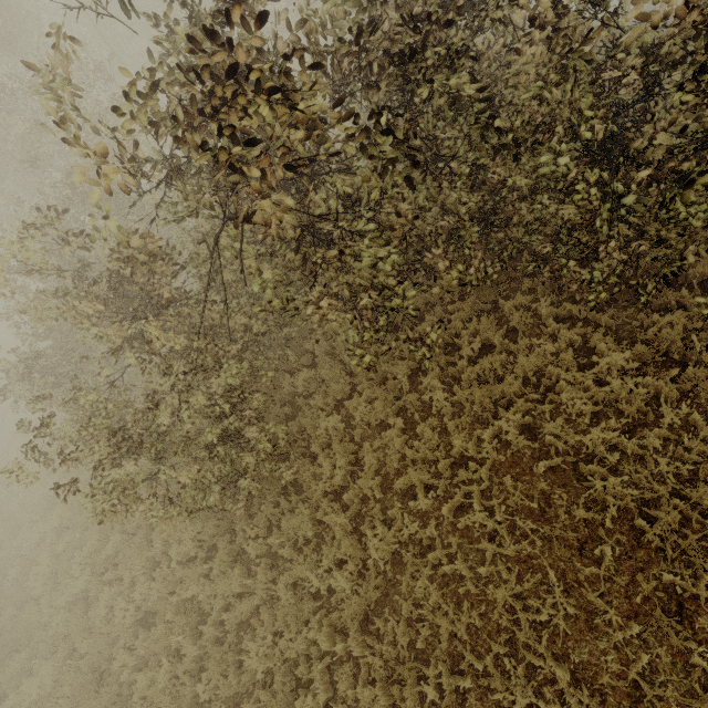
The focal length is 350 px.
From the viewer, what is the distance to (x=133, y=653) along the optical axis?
772cm

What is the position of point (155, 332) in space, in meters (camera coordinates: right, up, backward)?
(-3.34, 0.36, -5.96)

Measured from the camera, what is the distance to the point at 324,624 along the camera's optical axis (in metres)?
5.98

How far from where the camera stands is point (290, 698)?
5.77m

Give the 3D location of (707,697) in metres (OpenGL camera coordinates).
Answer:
(3.90, -3.79, -3.91)

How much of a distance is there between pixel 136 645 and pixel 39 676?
2.86 metres

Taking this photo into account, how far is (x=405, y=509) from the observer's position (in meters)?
6.55

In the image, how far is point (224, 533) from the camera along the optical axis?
8195 mm

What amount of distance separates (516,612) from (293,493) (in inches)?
179

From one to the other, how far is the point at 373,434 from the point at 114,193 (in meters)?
11.0

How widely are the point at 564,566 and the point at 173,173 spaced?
7.48m

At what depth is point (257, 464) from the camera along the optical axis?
672 cm

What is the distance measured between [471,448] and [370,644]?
3.45 m

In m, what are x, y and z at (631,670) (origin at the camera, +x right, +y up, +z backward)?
(3.30, -3.77, -4.21)

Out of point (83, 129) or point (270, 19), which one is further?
point (270, 19)

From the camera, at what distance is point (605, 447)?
5414 mm

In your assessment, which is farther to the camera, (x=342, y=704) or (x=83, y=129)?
(x=83, y=129)

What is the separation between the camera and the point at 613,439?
207 inches

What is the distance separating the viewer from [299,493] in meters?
7.82

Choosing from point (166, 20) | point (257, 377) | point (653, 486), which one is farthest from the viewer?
point (257, 377)

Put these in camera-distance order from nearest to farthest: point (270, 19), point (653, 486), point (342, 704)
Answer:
point (653, 486), point (342, 704), point (270, 19)

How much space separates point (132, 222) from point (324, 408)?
379 inches
